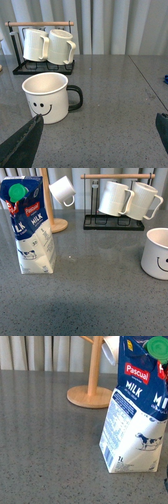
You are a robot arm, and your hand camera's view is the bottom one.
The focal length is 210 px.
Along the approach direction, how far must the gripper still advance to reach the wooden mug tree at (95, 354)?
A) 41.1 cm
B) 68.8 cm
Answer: A)
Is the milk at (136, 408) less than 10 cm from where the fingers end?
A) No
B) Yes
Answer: A)
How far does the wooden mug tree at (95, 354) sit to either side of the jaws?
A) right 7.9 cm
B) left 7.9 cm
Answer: A)
